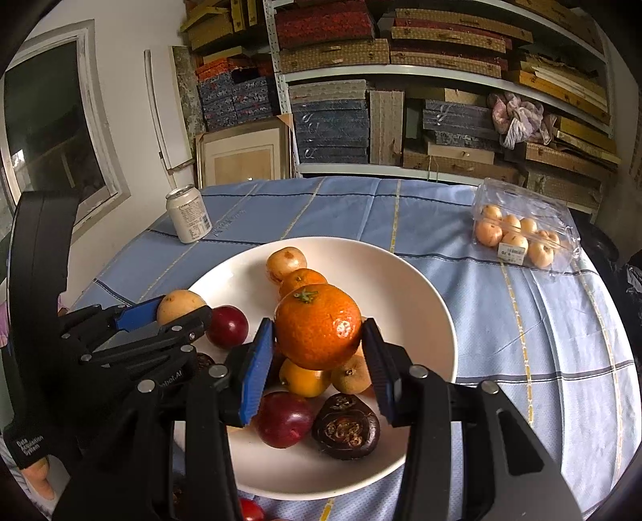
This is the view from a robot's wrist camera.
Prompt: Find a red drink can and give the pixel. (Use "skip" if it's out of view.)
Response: skip

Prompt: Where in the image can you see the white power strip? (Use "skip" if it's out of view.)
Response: skip

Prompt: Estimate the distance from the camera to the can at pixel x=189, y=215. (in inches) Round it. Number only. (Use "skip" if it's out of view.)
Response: 14

